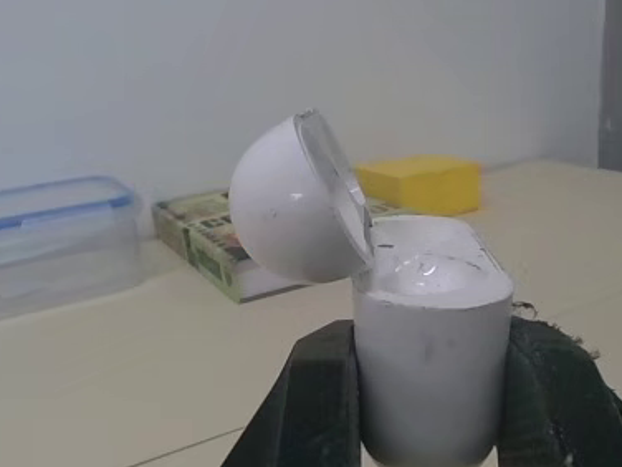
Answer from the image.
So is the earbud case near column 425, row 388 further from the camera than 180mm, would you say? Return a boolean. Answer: False
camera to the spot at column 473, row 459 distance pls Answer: 79mm or so.
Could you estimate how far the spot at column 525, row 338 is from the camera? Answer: That's 79mm.
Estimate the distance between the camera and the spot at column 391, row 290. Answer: The spot at column 391, row 290 sits about 77mm away.
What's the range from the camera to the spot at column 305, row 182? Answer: Approximately 74mm.
